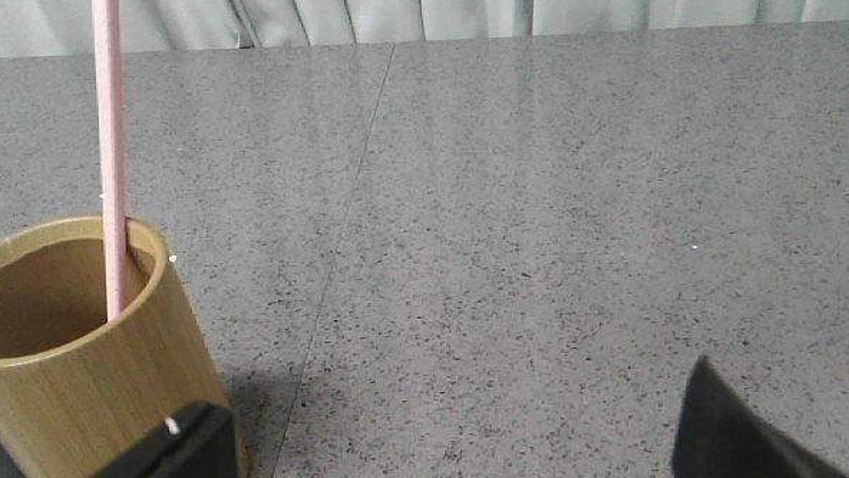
In this wrist-cam shot, is the bamboo cylinder right of the fingers? Reply YES or NO.
=> NO
Is the gripper going to be short of the bamboo cylinder even after moving 6 centimetres in the direction it points? Reply YES or NO.
=> YES
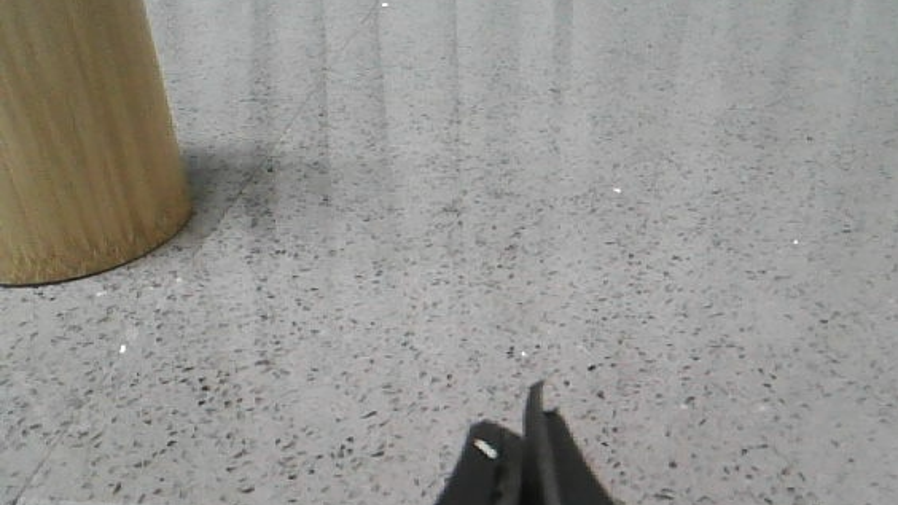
In this wrist-cam shot, is the bamboo cylinder right of the fingers? Reply YES or NO.
=> NO
Is the gripper going to be short of the bamboo cylinder even after moving 29 centimetres in the direction it points? Reply YES or NO.
=> NO
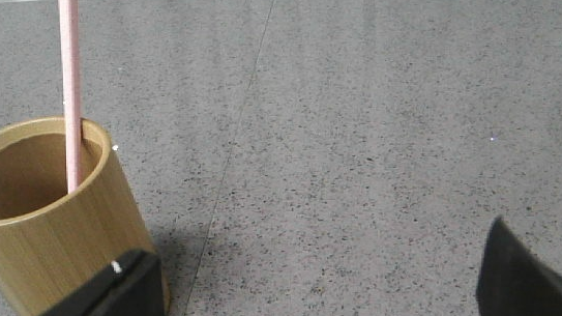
In this wrist-cam shot, is the bamboo cylinder right of the fingers? Reply YES or NO.
=> NO
